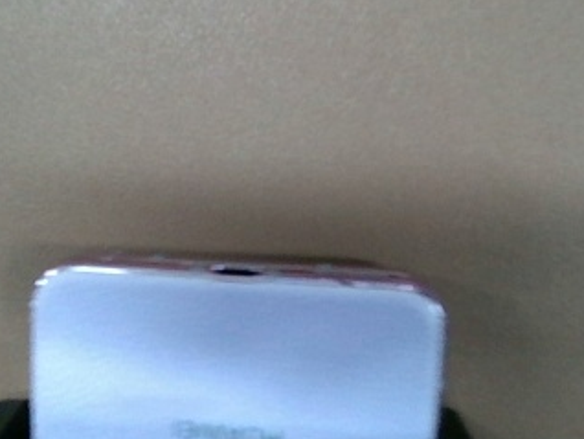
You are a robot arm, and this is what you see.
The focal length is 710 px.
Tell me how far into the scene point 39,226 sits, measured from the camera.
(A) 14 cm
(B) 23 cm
(A)
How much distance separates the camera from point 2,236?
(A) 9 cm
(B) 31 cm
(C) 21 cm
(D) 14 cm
(D)
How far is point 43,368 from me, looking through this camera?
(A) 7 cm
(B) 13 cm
(B)
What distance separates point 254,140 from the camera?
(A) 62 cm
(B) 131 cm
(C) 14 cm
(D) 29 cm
(C)
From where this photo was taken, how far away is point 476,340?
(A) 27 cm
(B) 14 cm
(B)
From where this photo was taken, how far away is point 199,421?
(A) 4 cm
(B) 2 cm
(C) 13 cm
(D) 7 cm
(C)
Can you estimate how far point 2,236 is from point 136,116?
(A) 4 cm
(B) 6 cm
(A)
